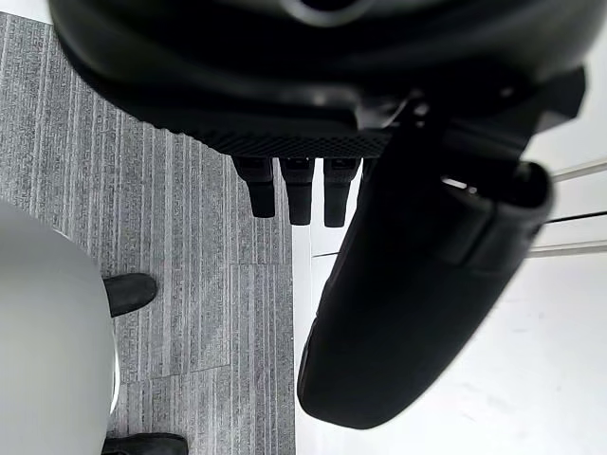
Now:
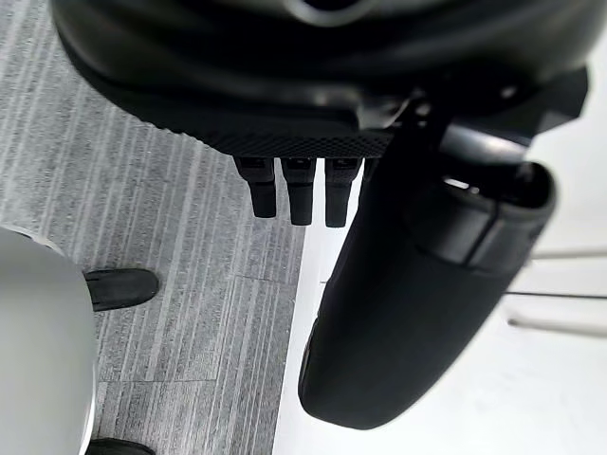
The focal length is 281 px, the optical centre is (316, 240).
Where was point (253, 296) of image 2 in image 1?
[251, 281]
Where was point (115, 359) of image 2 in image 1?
[129, 362]
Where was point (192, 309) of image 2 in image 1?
[193, 303]
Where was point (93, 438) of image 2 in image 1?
[123, 435]
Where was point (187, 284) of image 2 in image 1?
[184, 280]
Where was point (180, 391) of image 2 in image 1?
[198, 380]
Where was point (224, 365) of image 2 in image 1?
[235, 349]
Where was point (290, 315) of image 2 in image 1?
[290, 293]
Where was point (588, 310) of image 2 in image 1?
[554, 233]
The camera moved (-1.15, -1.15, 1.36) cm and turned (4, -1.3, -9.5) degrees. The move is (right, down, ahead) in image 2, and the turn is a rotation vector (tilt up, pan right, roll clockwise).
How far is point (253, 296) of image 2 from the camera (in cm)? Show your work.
Match in image 1: (251, 281)
Lens distortion: small
With the camera's turn undone = (251, 281) rotated by (-4, 1.3, 9.5) degrees = (249, 290)
Parallax in y = 290 - 296 = -6 px, too small to triangulate
Depth by eye: about 62.0 cm
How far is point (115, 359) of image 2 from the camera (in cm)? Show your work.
Match in image 1: (129, 362)
Lens distortion: small
With the camera's turn undone = (129, 362) rotated by (-4, 1.3, 9.5) degrees = (113, 351)
Parallax in y = 351 - 359 = -8 px, too small to triangulate
Depth by eye: about 48.7 cm
